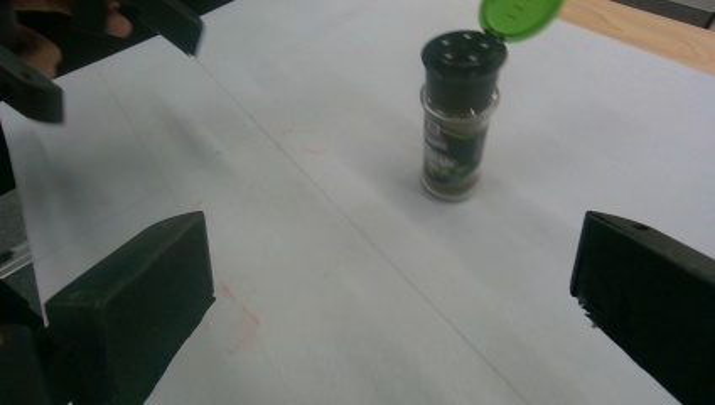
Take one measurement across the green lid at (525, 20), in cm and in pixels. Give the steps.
Physical size ≈ 3.3 cm
Edge pixels: (481, 20), (550, 20)
Apparent size = 550 − 481 = 69 px
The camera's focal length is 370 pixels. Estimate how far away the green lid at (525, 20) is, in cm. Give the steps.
Distance from the camera = focal length × physical size / apparent size = 370 × 3.3 / 69 = 17.7 cm
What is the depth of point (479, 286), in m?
0.217
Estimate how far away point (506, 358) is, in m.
0.193
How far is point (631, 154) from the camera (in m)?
0.258
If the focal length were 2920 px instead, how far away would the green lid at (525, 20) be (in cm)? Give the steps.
Distance from the camera = focal length × physical size / apparent size = 2920 × 3.3 / 69 = 139.7 cm
